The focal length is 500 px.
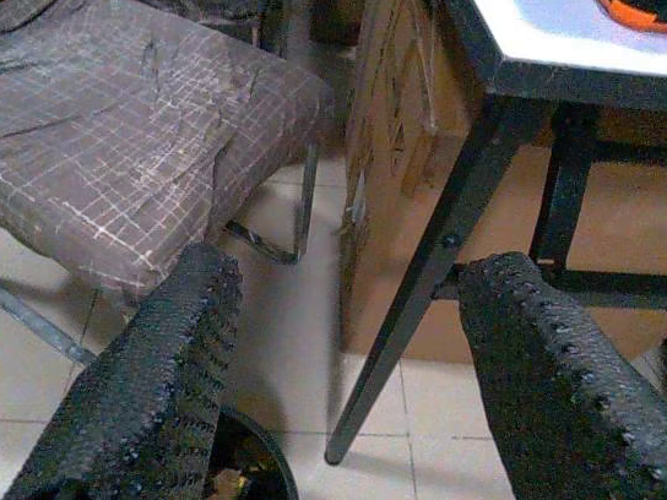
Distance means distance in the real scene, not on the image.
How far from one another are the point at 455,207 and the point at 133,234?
0.300m

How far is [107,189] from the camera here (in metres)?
0.490

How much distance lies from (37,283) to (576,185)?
88.0cm

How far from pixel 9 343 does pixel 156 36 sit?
55.6 cm

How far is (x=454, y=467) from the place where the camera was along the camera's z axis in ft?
2.693

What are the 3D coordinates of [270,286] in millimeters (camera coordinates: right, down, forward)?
(-122, 69, 959)

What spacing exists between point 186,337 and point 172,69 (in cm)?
64.4

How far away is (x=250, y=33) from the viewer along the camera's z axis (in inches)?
33.67

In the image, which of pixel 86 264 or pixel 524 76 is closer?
pixel 524 76

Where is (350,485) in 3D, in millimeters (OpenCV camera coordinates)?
(25, 364, 784)

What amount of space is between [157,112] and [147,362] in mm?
571

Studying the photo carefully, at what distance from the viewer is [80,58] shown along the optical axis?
24.66 inches

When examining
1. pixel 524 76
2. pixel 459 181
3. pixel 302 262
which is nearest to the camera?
pixel 524 76

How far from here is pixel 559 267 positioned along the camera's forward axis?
41.4 cm

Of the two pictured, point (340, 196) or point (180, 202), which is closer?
point (180, 202)

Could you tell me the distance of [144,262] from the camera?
1.510 feet

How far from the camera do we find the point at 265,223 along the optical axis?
1.037 m

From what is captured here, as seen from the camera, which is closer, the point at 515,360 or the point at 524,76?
the point at 515,360

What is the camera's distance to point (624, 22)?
215 millimetres

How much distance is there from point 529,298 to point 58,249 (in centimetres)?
48.5

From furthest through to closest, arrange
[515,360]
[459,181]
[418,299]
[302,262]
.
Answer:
[302,262] > [418,299] > [459,181] > [515,360]

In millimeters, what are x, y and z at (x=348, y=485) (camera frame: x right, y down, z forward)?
(23, 364, 784)

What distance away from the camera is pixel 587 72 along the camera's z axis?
0.196 metres
